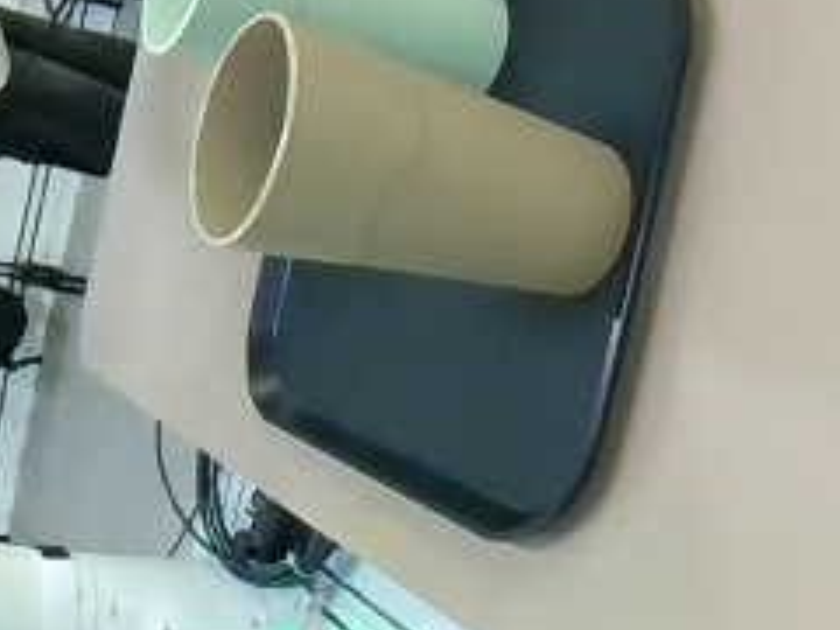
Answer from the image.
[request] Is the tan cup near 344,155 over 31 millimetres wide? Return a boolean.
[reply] true
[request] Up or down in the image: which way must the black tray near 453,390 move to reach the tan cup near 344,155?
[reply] up
